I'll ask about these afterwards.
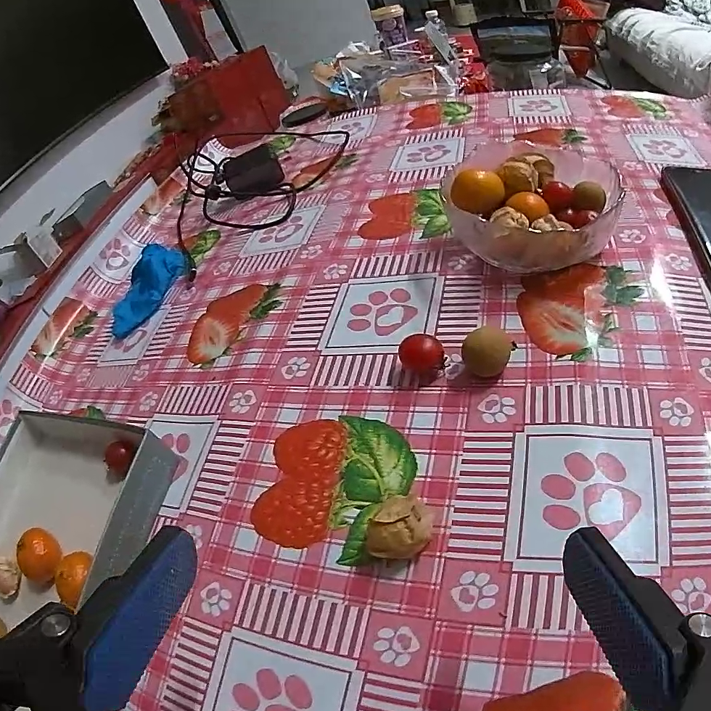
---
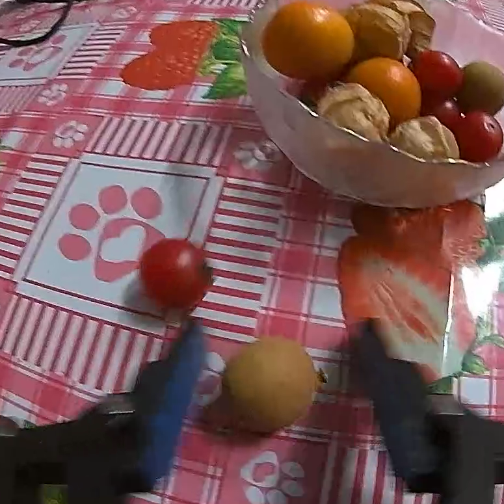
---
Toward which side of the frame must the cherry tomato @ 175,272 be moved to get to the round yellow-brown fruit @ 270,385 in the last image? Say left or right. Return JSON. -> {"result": "right"}
